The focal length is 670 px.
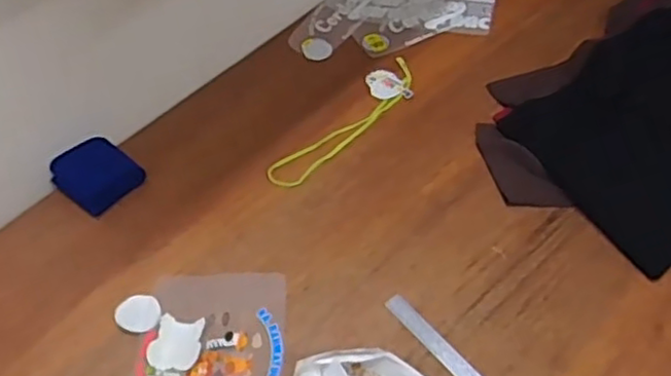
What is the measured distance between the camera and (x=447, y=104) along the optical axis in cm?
117.5

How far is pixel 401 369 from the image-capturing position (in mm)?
823

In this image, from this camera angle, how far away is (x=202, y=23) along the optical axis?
4.022 ft

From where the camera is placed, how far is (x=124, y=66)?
1.17 meters

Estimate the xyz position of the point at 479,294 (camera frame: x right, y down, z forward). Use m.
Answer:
(0.197, 0.146, 0.925)

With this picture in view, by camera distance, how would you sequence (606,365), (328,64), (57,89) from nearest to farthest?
(606,365), (57,89), (328,64)

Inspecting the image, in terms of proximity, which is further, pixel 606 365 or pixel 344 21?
pixel 344 21

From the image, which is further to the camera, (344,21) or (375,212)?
(344,21)

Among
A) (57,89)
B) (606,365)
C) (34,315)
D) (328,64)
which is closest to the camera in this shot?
(606,365)

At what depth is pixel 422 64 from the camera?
1242mm

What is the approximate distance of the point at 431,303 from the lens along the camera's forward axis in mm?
922

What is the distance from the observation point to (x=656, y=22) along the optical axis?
3.639 feet

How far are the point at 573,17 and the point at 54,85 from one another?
945mm

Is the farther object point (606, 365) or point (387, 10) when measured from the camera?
point (387, 10)

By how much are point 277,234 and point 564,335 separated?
1.403 feet

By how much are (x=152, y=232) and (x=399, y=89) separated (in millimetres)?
490

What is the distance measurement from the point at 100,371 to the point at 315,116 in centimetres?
53.4

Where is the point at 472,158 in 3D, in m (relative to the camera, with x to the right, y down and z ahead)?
(0.221, -0.047, 1.082)

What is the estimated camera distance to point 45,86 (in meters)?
1.10

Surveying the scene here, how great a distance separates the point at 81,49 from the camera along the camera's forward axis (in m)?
1.12

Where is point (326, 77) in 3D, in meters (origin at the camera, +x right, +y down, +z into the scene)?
(-0.016, -0.203, 1.233)

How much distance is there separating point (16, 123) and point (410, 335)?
70.8cm

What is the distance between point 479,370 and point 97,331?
1.696ft
